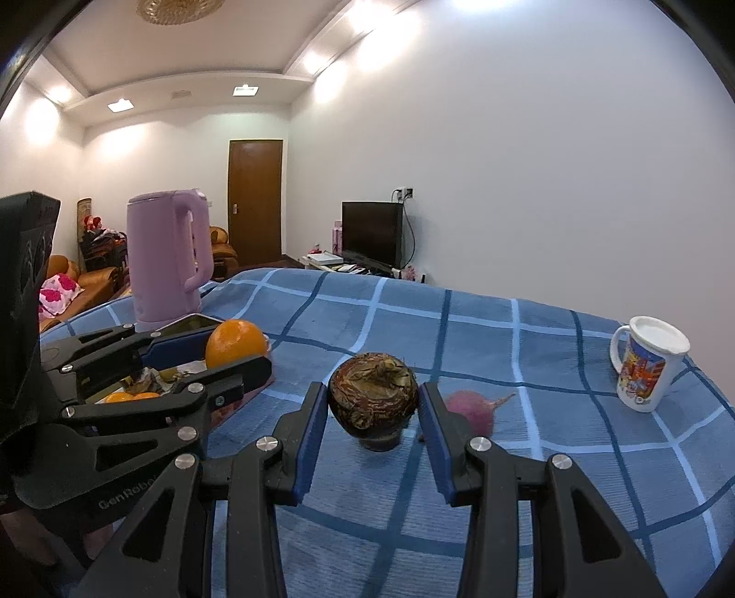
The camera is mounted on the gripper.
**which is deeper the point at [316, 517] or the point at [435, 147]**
The point at [435, 147].

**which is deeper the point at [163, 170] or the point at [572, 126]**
The point at [163, 170].

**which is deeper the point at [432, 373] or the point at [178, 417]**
The point at [432, 373].

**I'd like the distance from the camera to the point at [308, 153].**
122.8 inches.

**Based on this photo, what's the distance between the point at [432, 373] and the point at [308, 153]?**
143.3 inches.

